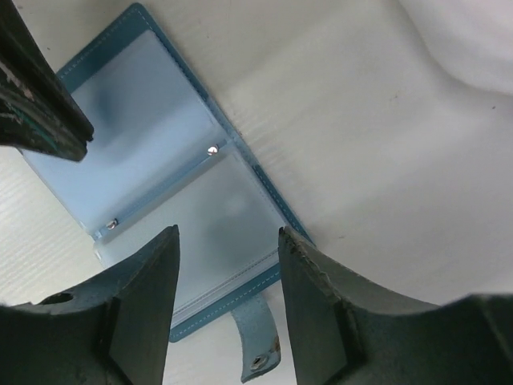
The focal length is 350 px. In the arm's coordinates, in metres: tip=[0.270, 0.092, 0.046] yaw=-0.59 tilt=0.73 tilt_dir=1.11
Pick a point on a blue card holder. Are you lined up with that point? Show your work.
Blue card holder: pixel (170, 172)
Going straight down, the gripper lands at: (235, 215)
Gap right in the picture ≈ -0.034 m
Gap up in the picture ≈ 0.023 m
Picture right, in the arm's axes = (cos(yaw), sin(yaw)) = (cos(-0.59), sin(-0.59)) = (0.831, -0.556)
Picture up, in the arm's axes = (-sin(yaw), cos(yaw)) = (0.556, 0.831)
Move = gap right × picture right + gap up × picture up = -0.034 × (0.831, -0.556) + 0.023 × (0.556, 0.831) = (-0.015, 0.038) m
Target = tip + move = (0.270, 0.092) + (-0.015, 0.038) = (0.255, 0.130) m
Distance to move = √((-0.015)² + 0.038²) = 0.041 m
Lined up (within 0.02 m)? 0.041 ≥ 0.02, so no
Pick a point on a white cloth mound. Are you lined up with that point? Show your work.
White cloth mound: pixel (498, 42)
Going straight down, the gripper lands at: (235, 215)
Gap right in the picture ≈ 0.100 m
Gap up in the picture ≈ 0.075 m
Picture right, in the arm's axes = (cos(yaw), sin(yaw)) = (cos(-0.59), sin(-0.59)) = (0.831, -0.556)
Picture up, in the arm's axes = (-sin(yaw), cos(yaw)) = (0.556, 0.831)
Move = gap right × picture right + gap up × picture up = 0.100 × (0.831, -0.556) + 0.075 × (0.556, 0.831) = (0.125, 0.007) m
Target = tip + move = (0.270, 0.092) + (0.125, 0.007) = (0.395, 0.099) m
Distance to move = √(0.125² + 0.007²) = 0.125 m
Lined up (within 0.02 m)? 0.125 ≥ 0.02, so no
